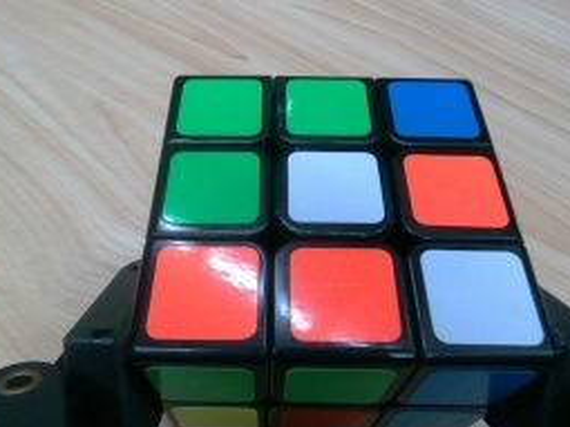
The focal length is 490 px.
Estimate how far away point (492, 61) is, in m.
0.21
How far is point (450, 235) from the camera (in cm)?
7.4
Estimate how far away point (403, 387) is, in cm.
7.1
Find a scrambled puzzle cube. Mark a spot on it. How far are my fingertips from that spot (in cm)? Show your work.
Where the fingertips would meet: at (303, 305), depth ~ 11.2 cm
Scrambled puzzle cube: at (340, 318), depth ~ 6.7 cm
Ahead = object depth - fingertip depth = 6.7 - 11.2 = -4.5 cm
Right of the fingertips ~ 0.2 cm
Down from the fingertips ~ -0.1 cm
Distance = sqrt(ahead**2 + right**2 + down**2) = sqrt((-4.5)**2 + 0.2**2 + (-0.1)**2) = 4.5 cm
